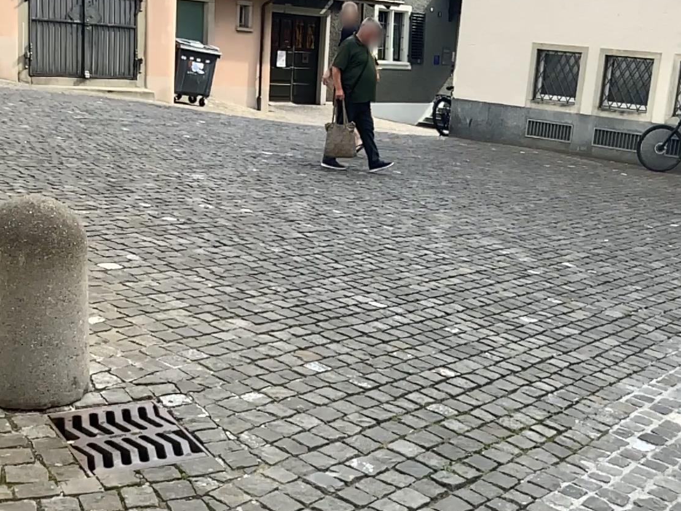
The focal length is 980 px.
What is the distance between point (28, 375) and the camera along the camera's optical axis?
339 cm

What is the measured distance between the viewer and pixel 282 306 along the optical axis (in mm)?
4997

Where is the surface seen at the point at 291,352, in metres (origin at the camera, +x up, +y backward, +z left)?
(-0.43, -4.31, 0.21)

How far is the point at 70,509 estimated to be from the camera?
271cm

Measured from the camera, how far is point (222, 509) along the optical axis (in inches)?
110

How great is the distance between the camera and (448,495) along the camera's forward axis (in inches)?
122

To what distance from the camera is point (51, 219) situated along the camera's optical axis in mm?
3359

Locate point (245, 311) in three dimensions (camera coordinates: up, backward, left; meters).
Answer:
(-0.27, -4.81, 0.46)

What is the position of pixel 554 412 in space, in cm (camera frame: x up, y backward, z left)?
(-65, -402, -89)

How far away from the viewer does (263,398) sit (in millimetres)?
3725

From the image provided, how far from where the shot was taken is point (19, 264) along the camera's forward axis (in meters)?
3.31

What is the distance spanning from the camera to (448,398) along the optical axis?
401cm
